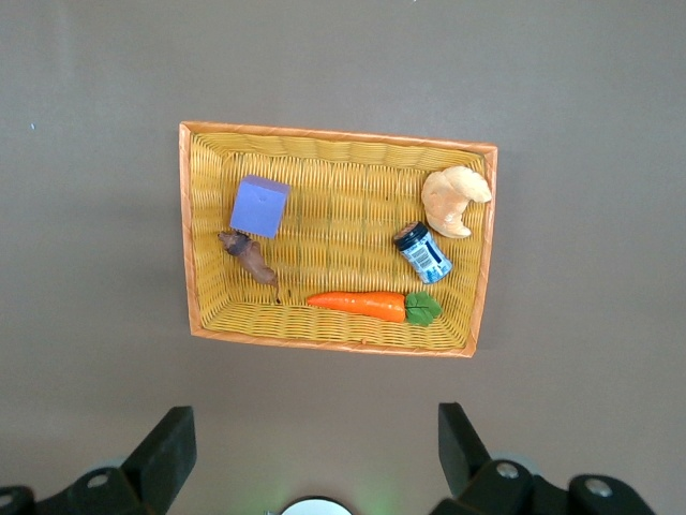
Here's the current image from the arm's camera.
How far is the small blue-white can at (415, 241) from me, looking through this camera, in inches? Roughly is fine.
It's 22 in away.
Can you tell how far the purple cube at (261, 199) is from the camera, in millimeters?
520 mm or so.
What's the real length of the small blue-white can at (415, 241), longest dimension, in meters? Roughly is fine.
Somewhere around 0.08 m.
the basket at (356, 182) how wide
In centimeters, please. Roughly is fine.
About 28 cm, judging by the image.
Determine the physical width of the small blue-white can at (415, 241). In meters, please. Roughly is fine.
Maybe 0.04 m.
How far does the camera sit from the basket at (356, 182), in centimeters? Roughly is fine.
Its depth is about 58 cm.
